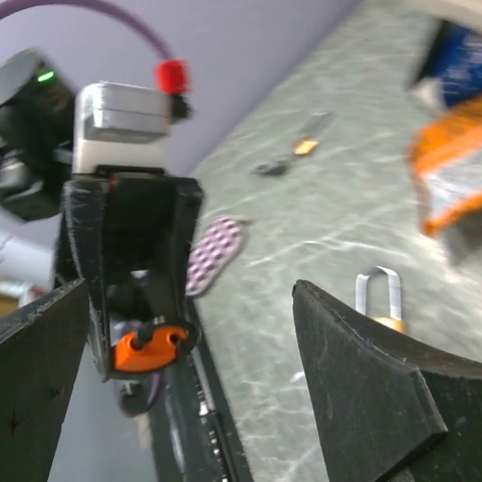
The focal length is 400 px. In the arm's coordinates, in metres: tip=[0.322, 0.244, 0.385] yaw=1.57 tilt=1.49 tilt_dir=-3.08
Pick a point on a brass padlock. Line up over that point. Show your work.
Brass padlock: pixel (397, 318)
Going straight down, the gripper lands at: (449, 420)
Offset right in the picture ≈ -0.020 m
Offset up in the picture ≈ 0.108 m
Picture right, in the arm's axes = (cos(yaw), sin(yaw)) = (cos(1.57), sin(1.57)) = (0.001, 1.000)
Picture up, in the arm's axes = (-sin(yaw), cos(yaw)) = (-1.000, 0.001)
Move = offset right × picture right + offset up × picture up = -0.020 × (0.001, 1.000) + 0.108 × (-1.000, 0.001) = (-0.108, -0.020) m
Goal = tip + move = (0.322, 0.244) + (-0.108, -0.020) = (0.214, 0.224) m
Distance to move = √((-0.108)² + (-0.020)²) = 0.110 m
Lined up to begin with (within 0.02 m)? 0.110 ≥ 0.02, so no
